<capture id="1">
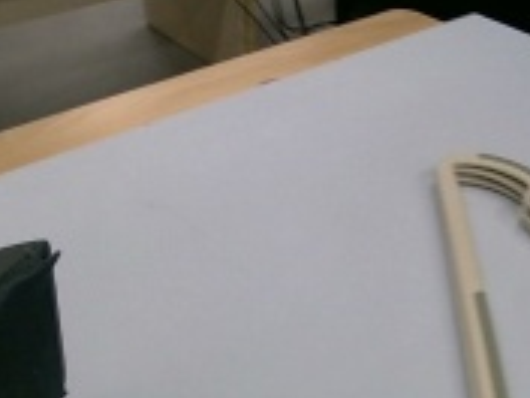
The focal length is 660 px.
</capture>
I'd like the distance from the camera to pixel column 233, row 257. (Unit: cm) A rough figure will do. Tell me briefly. It's 39 cm away.
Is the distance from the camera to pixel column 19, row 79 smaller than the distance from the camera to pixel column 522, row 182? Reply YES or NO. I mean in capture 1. NO.
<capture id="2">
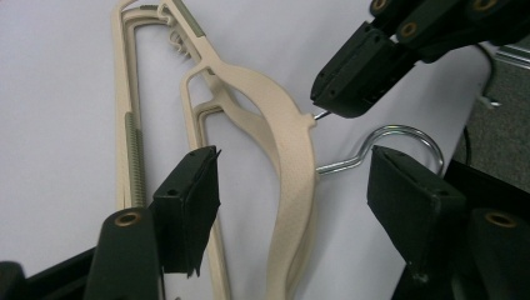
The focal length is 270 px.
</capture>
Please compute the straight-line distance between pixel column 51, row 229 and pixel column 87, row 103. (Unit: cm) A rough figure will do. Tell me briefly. 11 cm or so.
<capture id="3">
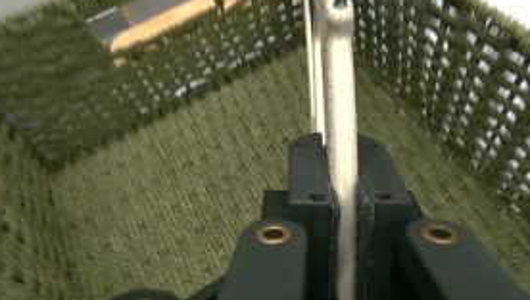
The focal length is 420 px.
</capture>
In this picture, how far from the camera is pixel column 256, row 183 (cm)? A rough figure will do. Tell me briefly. About 29 cm.
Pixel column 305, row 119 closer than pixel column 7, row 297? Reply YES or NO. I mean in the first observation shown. NO.
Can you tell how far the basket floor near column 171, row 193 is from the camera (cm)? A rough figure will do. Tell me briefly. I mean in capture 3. Estimated at 30 cm.
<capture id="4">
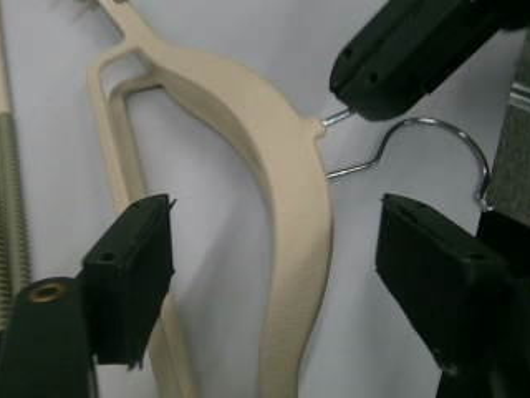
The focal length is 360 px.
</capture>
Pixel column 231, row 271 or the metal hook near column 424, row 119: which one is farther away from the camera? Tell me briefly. That would be the metal hook near column 424, row 119.
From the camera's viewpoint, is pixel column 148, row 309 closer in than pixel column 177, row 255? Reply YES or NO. YES.
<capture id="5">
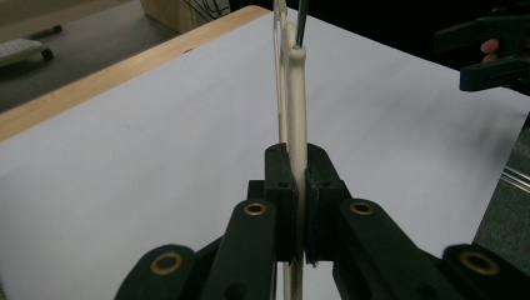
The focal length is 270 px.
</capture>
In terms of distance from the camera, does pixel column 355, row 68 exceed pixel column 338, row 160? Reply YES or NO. YES.
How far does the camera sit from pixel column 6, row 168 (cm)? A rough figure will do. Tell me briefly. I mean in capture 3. Maybe 26 cm.
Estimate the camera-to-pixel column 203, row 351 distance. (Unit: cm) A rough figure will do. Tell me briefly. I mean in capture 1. 33 cm.
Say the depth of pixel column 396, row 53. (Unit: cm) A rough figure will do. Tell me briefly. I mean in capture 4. Around 10 cm.
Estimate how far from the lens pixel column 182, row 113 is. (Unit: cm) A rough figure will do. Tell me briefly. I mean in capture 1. Pixel column 182, row 113 sits about 53 cm away.
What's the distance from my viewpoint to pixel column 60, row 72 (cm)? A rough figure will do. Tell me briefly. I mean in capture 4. I'd estimate 17 cm.
